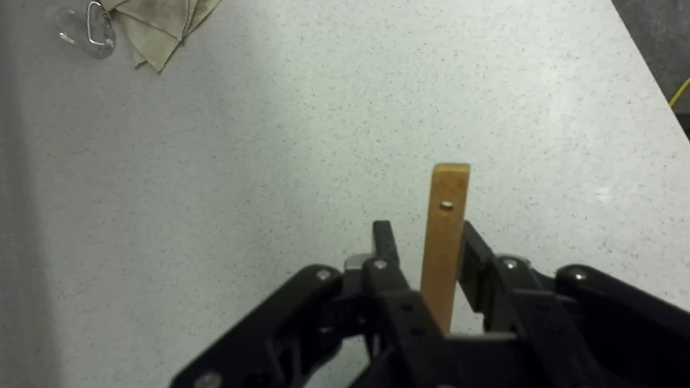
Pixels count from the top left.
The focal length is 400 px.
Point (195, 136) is 0.0 cm above the table.
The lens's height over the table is 30.3 cm.
